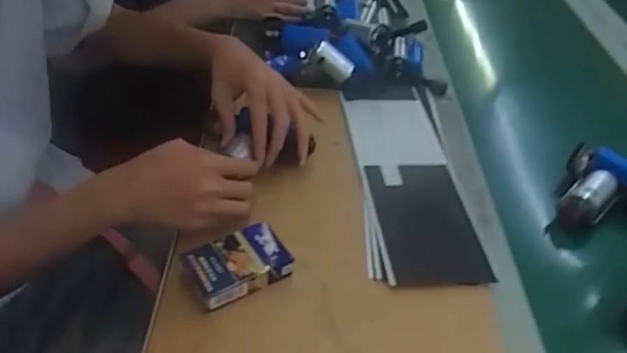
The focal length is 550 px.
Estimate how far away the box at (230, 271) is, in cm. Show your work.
Edge pixels: (193, 287), (284, 245)
Physical span ≈ 9.2 cm
Span in the image = √((284 - 193)² + (287 - 245)²) = 100 px
Distance = focal length · physical span / span in the image = 550 · 9.2 / 100 = 50.6 cm
